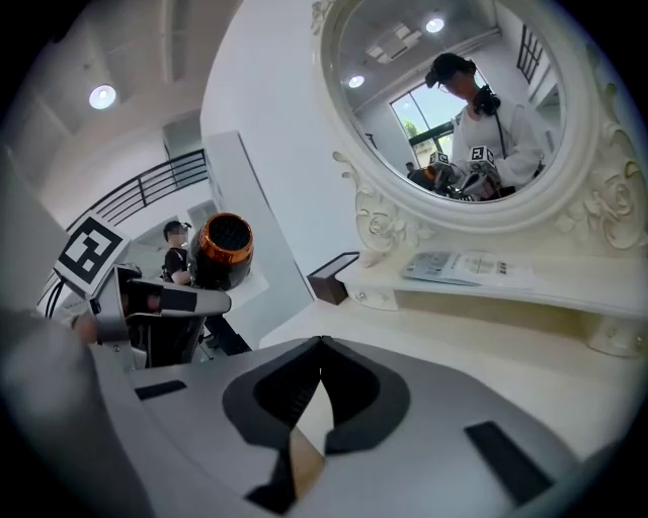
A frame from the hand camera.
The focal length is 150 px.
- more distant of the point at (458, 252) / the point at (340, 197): the point at (340, 197)
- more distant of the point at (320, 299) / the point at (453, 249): the point at (320, 299)
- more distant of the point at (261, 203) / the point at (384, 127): the point at (261, 203)
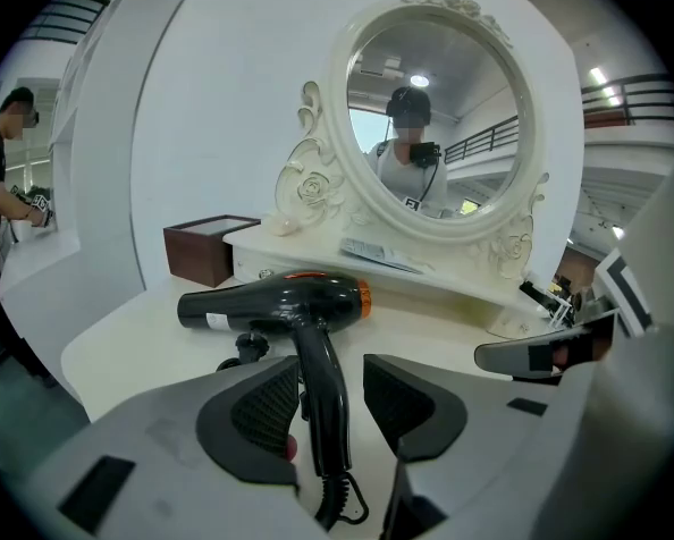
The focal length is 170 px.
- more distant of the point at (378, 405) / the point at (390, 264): the point at (390, 264)
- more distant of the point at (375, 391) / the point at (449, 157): the point at (449, 157)
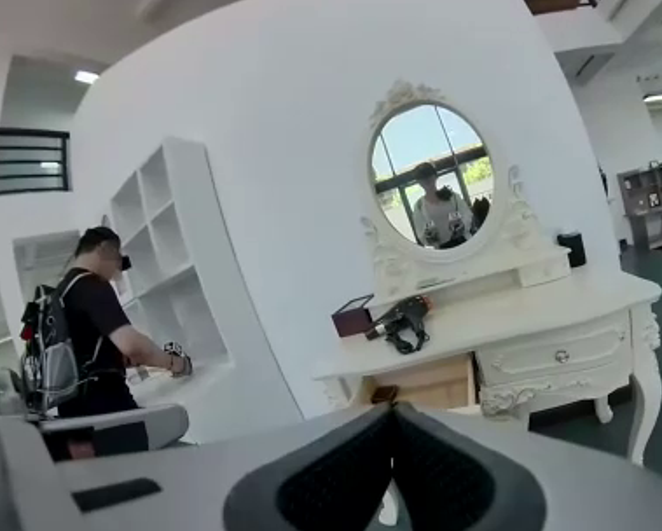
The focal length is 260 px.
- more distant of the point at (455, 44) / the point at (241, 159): the point at (241, 159)
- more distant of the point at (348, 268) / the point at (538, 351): the point at (348, 268)
